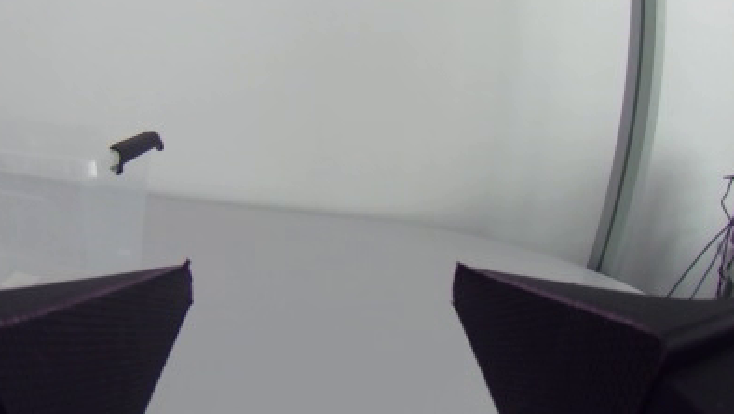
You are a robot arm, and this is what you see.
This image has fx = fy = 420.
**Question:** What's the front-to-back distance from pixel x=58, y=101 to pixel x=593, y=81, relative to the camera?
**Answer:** 5.9 in.

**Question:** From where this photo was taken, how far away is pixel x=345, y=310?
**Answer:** 18.8 in.

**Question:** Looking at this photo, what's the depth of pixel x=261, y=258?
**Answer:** 22.7 in.

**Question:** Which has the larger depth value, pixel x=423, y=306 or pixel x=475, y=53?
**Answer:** Pixel x=475, y=53.

